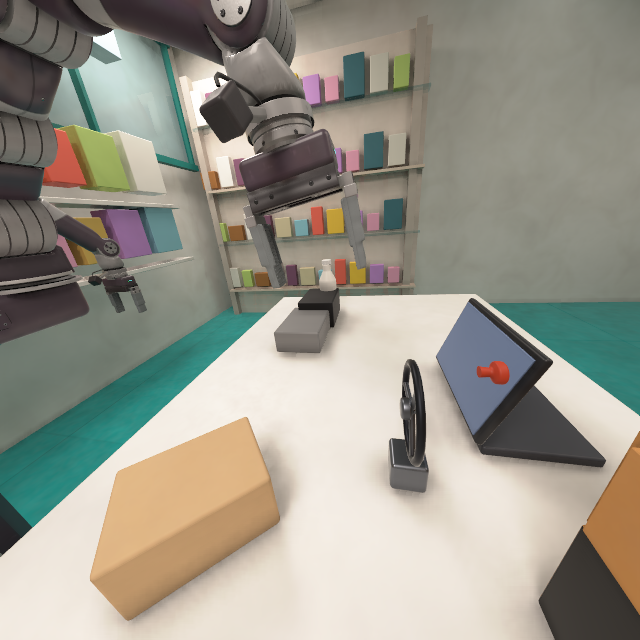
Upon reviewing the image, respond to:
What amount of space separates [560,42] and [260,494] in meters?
3.893

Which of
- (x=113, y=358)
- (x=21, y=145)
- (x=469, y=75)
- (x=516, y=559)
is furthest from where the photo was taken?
(x=469, y=75)

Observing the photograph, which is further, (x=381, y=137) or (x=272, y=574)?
(x=381, y=137)

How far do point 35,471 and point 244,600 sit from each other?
6.240ft

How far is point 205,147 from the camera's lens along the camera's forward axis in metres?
2.704

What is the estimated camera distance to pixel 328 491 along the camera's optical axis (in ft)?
1.136

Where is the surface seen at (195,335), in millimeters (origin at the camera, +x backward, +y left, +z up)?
(-2849, 1499, -187)

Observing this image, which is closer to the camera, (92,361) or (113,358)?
(92,361)

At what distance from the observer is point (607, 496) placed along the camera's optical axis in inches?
6.42

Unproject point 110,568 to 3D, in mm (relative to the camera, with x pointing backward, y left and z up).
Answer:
(-216, 192, -227)

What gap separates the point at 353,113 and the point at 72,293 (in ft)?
9.316

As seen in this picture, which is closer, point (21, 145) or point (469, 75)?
point (21, 145)

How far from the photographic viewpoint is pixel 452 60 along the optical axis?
2.264 metres

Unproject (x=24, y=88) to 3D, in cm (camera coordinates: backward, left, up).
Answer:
(-28.5, 35.6, 27.9)

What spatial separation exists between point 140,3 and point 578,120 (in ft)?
12.145

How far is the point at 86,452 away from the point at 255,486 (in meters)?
1.817

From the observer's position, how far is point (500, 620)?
0.226 metres

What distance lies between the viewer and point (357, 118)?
2339mm

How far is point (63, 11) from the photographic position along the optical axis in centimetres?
23.3

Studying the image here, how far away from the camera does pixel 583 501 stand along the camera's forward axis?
310mm

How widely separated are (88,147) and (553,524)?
2.443 m

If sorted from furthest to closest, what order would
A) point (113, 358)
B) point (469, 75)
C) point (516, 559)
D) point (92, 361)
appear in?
point (469, 75), point (113, 358), point (92, 361), point (516, 559)

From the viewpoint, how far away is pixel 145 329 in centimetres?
235.8
